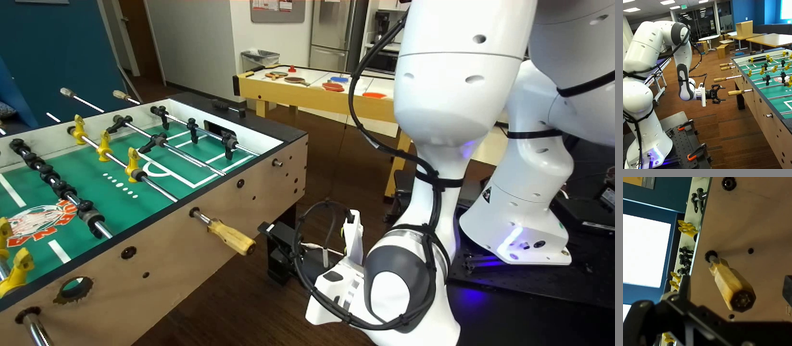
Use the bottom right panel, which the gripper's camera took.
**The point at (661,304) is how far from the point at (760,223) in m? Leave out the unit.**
0.313

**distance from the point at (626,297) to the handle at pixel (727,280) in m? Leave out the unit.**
3.139

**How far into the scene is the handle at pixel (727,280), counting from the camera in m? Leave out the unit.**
0.211

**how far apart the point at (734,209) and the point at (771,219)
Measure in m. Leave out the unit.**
0.090

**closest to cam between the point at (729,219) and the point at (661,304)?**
point at (661,304)

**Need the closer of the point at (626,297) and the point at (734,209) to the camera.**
point at (734,209)

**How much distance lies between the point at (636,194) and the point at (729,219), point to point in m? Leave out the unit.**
1.646

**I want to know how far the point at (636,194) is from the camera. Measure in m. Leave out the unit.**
1.699

